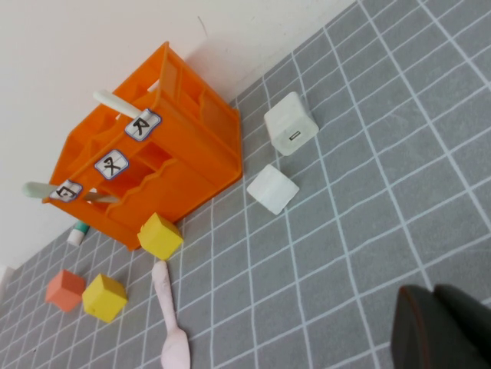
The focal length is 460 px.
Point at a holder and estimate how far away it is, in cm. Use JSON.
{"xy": [191, 153], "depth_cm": 51.0}
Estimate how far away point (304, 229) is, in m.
0.421
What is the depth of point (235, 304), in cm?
42.6
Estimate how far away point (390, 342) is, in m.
0.305
